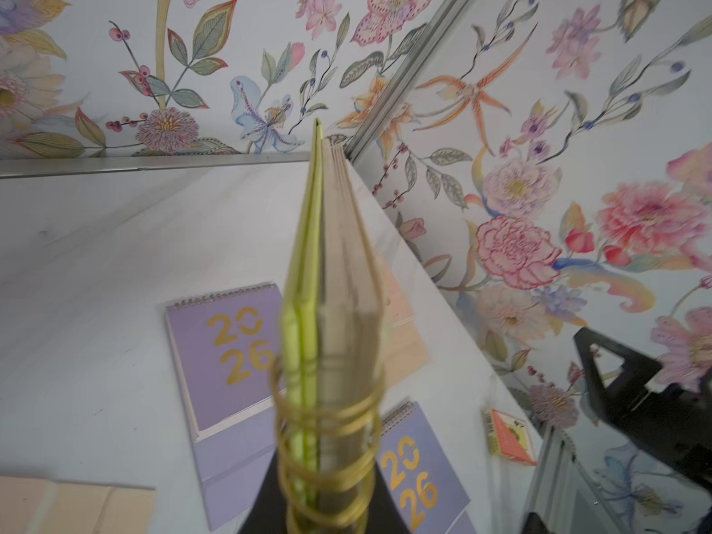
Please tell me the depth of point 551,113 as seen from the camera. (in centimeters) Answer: Roughly 55.8 cm from the viewpoint.
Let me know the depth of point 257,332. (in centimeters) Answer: Somewhere near 38.9 cm.
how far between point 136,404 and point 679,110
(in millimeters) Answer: I get 781 mm.
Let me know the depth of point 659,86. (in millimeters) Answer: 478 mm.
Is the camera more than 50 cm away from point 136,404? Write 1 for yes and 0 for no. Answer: 0
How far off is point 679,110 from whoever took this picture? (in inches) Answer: 18.7 in, roughly.
